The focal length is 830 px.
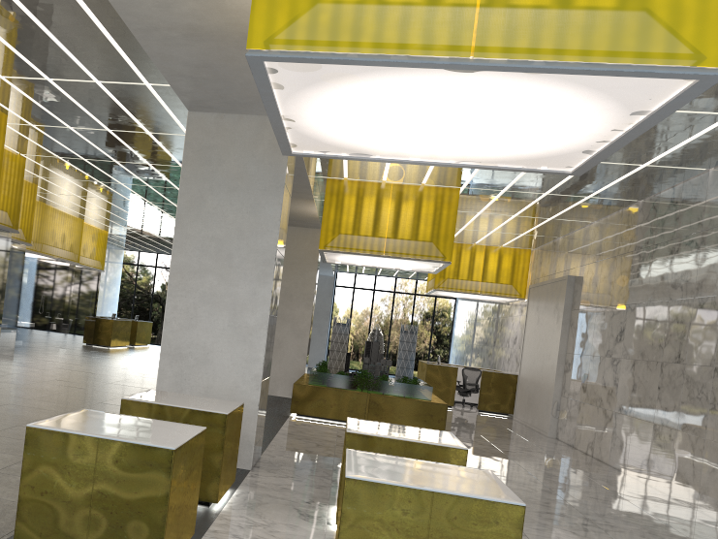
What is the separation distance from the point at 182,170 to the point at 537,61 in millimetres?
7647

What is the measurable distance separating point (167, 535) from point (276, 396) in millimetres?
19431

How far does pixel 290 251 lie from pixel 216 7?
18096 mm

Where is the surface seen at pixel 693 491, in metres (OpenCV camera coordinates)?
(5.44, 3.79, 15.62)

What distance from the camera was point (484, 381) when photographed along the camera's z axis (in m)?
30.9

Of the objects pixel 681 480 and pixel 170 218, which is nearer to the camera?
pixel 681 480

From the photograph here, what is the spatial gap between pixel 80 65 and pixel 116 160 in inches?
313

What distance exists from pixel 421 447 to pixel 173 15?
17.6ft

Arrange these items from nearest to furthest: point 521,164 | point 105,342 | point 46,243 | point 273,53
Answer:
point 273,53, point 521,164, point 46,243, point 105,342

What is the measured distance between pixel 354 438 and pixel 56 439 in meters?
3.85

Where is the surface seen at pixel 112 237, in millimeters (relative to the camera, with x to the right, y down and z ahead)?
(-12974, -1840, 43050)

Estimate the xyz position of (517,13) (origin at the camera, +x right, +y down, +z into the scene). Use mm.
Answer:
(1007, -1695, 6071)

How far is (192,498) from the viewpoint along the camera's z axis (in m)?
7.51

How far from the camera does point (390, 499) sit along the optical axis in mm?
6399

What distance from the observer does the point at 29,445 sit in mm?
6389

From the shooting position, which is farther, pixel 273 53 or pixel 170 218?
pixel 170 218

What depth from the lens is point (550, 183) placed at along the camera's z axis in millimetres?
19326

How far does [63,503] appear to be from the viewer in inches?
250

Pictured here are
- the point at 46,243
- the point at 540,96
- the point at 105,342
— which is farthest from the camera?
the point at 105,342

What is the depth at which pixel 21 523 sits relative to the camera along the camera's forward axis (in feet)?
20.8

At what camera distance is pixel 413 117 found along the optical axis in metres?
7.60

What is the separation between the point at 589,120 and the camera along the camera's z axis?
738cm

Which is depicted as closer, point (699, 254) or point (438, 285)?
point (699, 254)
